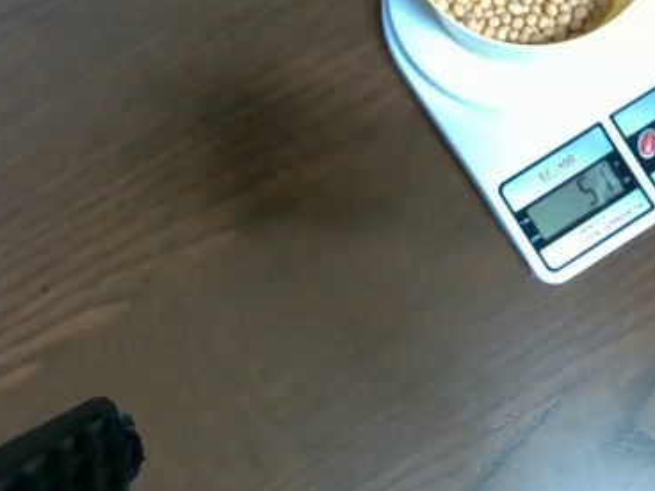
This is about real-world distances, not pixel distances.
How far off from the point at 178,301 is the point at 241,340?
4.3 cm

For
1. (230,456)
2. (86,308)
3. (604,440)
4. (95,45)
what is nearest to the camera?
(604,440)

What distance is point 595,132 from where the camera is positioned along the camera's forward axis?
0.293 m

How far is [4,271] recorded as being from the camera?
368 mm

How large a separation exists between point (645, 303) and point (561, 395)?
6.8 centimetres

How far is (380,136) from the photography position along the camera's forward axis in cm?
33.8

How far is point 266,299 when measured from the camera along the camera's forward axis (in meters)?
0.335

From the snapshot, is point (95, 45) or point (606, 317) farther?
point (95, 45)

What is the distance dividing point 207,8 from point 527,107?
20.9cm

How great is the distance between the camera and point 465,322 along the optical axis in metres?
0.312

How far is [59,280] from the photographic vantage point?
360 millimetres

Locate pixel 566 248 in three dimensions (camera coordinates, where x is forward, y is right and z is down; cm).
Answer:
(29.2, 12.7, 0.2)

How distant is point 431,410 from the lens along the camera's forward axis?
308 millimetres

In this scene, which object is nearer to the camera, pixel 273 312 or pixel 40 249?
pixel 273 312

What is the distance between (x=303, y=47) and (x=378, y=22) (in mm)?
48

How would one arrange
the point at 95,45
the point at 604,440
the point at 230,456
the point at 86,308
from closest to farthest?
the point at 604,440 < the point at 230,456 < the point at 86,308 < the point at 95,45

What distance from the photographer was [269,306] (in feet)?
1.096

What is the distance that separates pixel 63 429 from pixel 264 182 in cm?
26.9

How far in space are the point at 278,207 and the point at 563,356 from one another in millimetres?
180

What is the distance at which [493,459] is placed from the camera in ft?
0.979

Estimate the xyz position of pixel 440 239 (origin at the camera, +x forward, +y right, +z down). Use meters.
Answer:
(0.322, 0.064, -0.004)

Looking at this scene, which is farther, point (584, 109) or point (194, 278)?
point (194, 278)

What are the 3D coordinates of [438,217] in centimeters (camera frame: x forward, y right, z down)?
(32.4, 6.4, -1.6)
